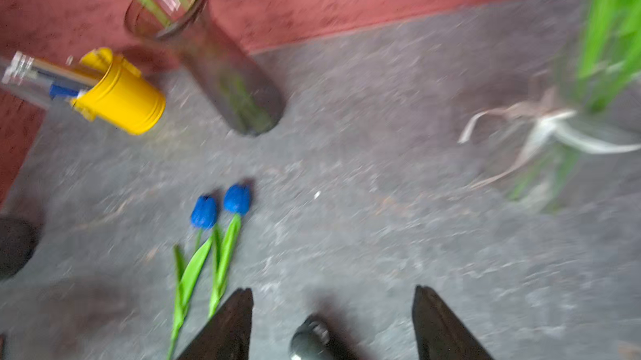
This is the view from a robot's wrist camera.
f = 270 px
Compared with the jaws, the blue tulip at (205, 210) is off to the left.
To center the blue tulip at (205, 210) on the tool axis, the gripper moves 17.8cm left and 15.7cm down.
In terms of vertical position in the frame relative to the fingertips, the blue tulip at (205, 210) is further up.
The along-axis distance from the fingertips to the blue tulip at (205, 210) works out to 24.8cm.
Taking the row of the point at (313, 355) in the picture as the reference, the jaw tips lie above it.
